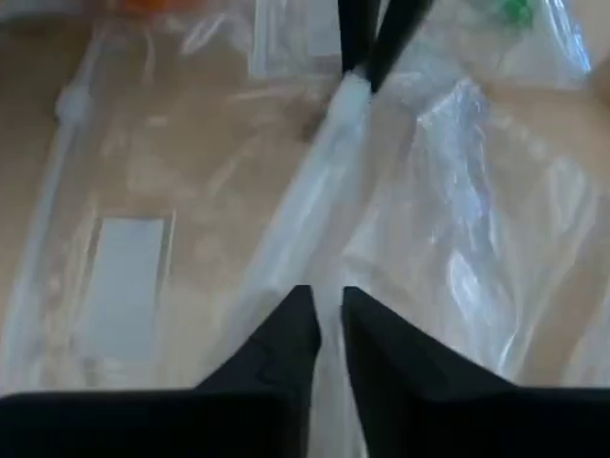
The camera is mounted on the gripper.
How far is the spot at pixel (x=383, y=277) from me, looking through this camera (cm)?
12.9 cm.

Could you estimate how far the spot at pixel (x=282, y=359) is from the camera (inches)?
2.6 in.

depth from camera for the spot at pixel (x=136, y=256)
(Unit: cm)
12.5 cm.

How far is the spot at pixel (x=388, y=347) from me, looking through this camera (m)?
0.071 m.

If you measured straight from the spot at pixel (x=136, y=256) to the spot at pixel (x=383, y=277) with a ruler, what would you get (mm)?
77 mm.

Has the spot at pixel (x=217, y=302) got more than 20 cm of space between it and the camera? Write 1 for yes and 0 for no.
0

